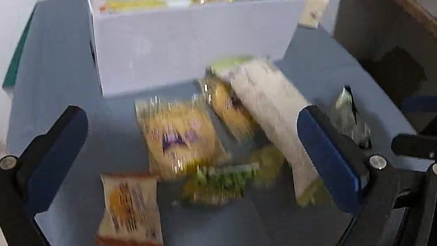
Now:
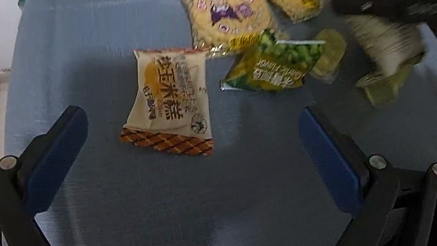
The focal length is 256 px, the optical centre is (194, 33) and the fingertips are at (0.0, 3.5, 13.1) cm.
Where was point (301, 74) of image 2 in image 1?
[237, 193]
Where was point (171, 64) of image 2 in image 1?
[129, 190]
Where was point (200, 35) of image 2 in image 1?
[154, 161]
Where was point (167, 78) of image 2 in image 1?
[126, 201]
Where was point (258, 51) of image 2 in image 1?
[195, 183]
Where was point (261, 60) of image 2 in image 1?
[199, 188]
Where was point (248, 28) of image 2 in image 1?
[194, 153]
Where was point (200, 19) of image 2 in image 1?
[153, 148]
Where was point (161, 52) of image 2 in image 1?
[122, 177]
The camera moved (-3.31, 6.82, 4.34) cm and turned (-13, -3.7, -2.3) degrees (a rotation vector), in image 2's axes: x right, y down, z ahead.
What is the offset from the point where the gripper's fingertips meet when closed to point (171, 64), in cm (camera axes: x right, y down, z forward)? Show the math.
Match in image 1: (129, 190)
Lens distortion: too large to triangulate
Depth ~ 17.6 cm
Right of the camera = (x - centre x) * depth / focal length = (171 - 194) * 17.6 / 256 = -1.6 cm
Down from the camera = (y - centre y) * depth / focal length = (64 - 33) * 17.6 / 256 = 2.1 cm
From the fingertips = (right, down, depth) - fingertips = (-1.6, 2.1, 17.6) - (0.0, 3.5, 13.1) = (-1.6, -1.4, 4.5) cm
Between the fingers? no
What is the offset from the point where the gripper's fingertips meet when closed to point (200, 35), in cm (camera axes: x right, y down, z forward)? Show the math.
Match in image 1: (154, 161)
Lens distortion: too large to triangulate
Depth ~ 20.5 cm
Right of the camera = (x - centre x) * depth / focal length = (200 - 194) * 20.5 / 256 = 0.5 cm
Down from the camera = (y - centre y) * depth / focal length = (35 - 33) * 20.5 / 256 = 0.2 cm
From the fingertips = (right, down, depth) - fingertips = (0.5, 0.2, 20.5) - (0.0, 3.5, 13.1) = (0.5, -3.3, 7.4) cm
Between the fingers? no
